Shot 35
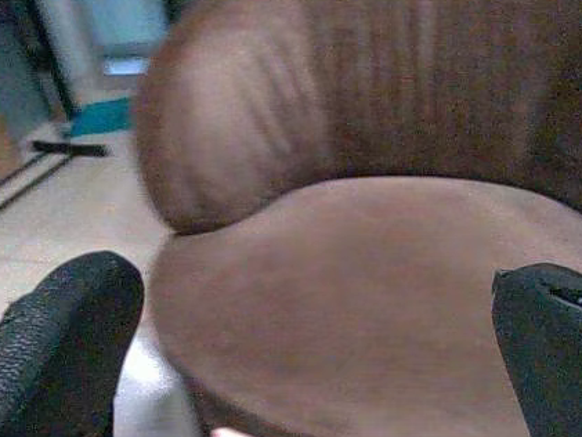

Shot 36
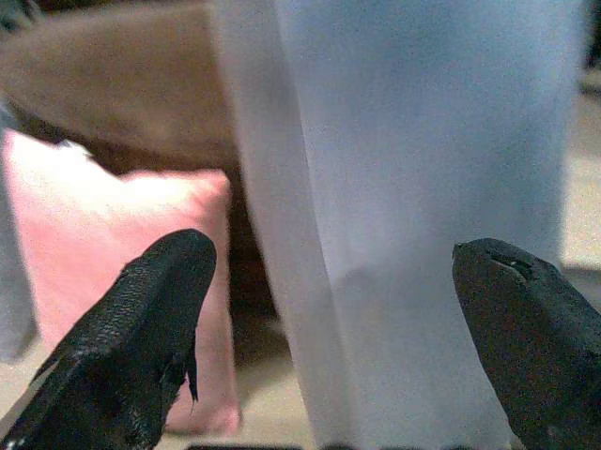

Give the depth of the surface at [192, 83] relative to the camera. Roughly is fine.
395 mm
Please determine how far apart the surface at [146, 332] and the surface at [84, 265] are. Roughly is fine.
361 mm
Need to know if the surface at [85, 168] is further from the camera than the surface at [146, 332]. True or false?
True
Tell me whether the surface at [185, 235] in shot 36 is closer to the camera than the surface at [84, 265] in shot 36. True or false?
True
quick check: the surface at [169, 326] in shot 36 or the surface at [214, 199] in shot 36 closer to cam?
The surface at [169, 326] in shot 36
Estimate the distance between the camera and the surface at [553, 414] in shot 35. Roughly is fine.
83 mm
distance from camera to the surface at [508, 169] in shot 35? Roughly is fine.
899 mm
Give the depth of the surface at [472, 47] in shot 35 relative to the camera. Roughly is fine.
864 mm
